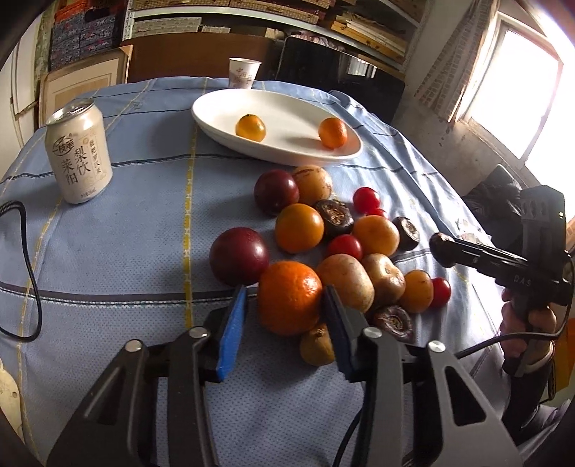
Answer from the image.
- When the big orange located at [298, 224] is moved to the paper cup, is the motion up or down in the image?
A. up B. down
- A
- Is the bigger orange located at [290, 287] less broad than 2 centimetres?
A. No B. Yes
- A
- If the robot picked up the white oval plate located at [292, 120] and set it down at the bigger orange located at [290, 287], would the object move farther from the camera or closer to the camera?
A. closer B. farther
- A
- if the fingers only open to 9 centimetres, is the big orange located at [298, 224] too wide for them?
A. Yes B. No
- B
